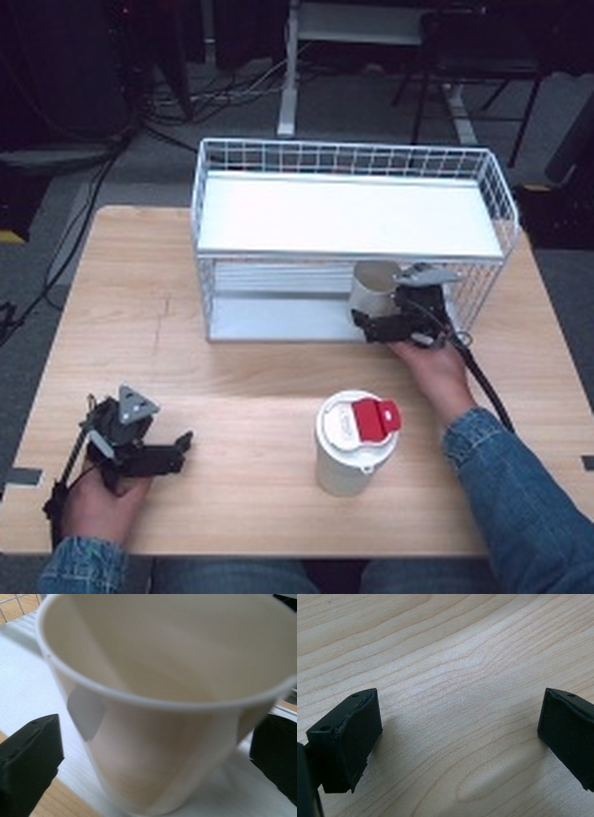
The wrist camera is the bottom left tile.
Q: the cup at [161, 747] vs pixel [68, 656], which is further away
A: Pixel [68, 656].
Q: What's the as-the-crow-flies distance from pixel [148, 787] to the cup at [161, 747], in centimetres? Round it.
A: 3 centimetres.
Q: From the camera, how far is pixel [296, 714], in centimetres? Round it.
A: 18 centimetres.
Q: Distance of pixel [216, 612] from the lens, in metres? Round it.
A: 0.08 metres.
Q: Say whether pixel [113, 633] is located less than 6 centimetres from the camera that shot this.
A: No.
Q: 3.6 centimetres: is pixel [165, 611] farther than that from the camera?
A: Yes.
